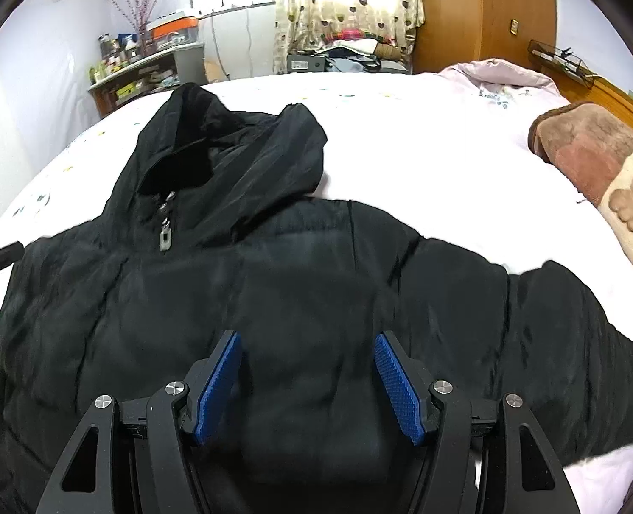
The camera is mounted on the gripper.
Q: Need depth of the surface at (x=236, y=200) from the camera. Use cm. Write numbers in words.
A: Twenty-one centimetres
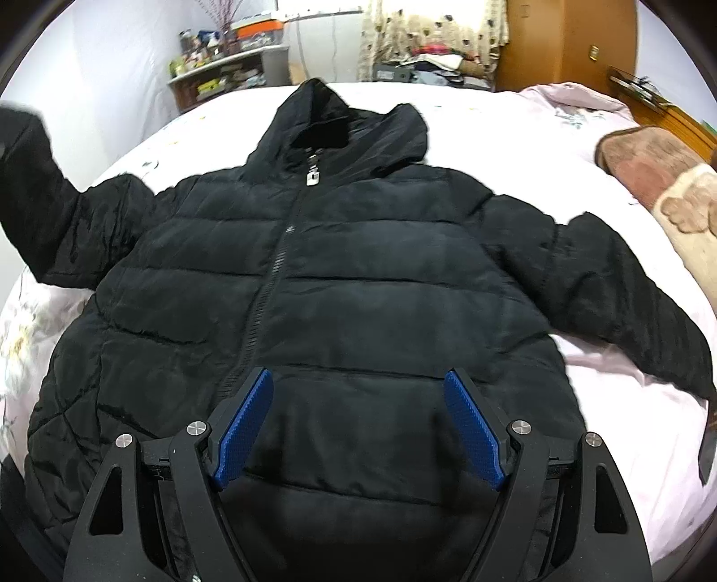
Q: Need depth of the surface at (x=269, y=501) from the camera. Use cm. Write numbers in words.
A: Twelve centimetres
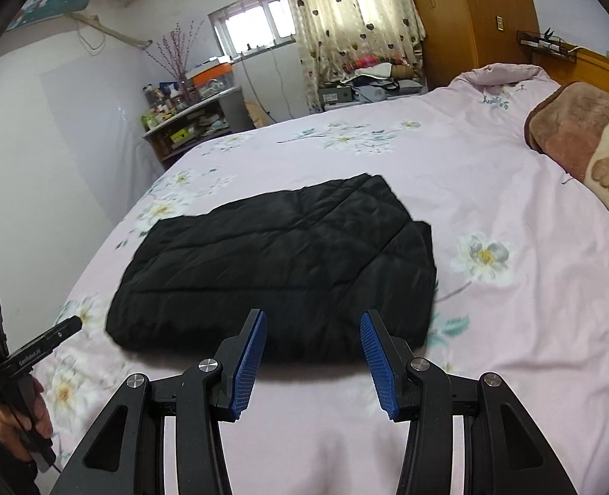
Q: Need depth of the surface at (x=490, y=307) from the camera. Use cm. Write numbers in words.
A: Twenty-five centimetres
